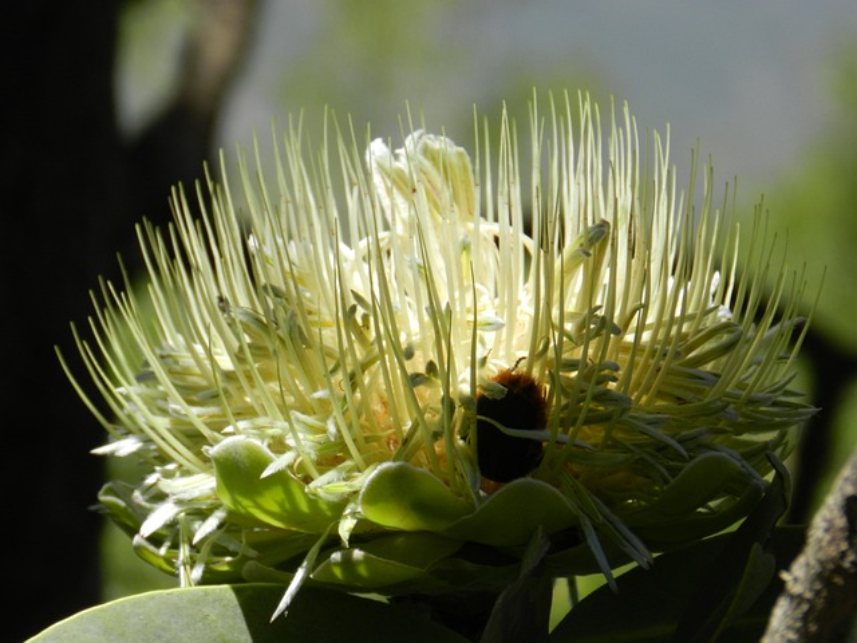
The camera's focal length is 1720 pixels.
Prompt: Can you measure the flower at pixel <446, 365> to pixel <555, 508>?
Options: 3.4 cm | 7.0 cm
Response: 3.4 cm

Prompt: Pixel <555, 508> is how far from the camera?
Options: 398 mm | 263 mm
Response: 263 mm

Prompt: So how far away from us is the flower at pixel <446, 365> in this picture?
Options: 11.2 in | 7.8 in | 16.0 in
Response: 11.2 in

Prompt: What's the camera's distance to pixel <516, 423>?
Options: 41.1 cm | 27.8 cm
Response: 27.8 cm

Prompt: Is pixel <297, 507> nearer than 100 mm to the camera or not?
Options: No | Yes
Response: No

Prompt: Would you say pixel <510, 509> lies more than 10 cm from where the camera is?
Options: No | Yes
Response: Yes

